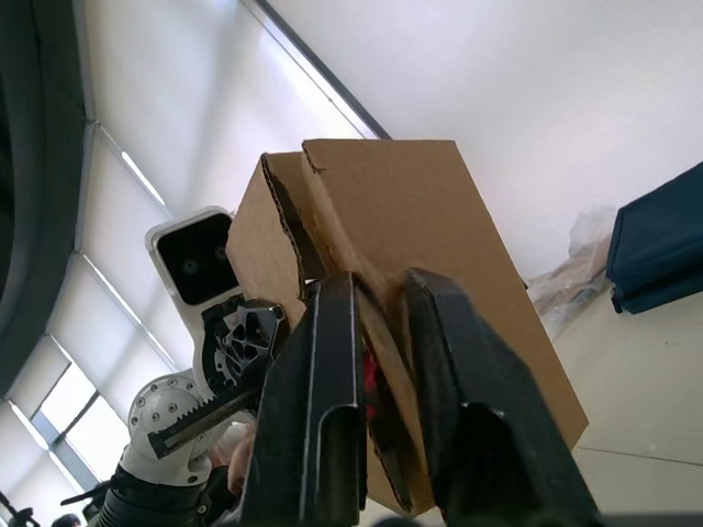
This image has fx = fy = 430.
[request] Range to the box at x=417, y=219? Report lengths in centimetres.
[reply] 12.3
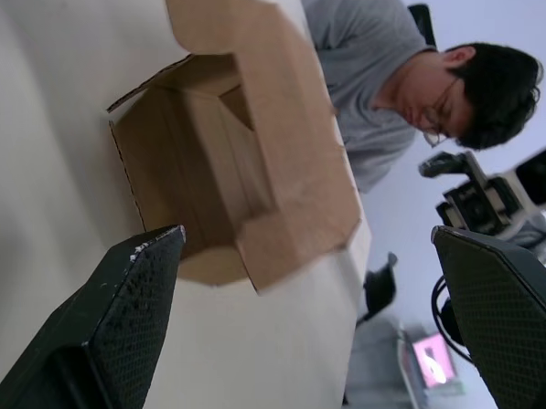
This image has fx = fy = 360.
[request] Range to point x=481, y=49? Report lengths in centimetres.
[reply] 79.7
